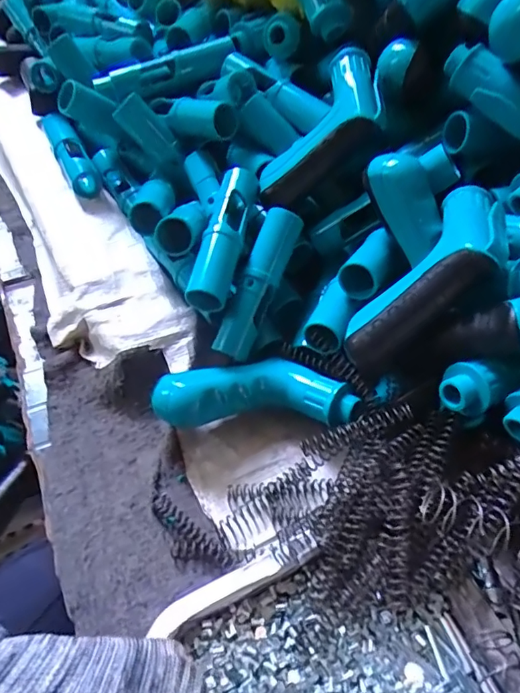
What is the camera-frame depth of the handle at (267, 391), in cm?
36.9
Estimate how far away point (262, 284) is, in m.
0.381
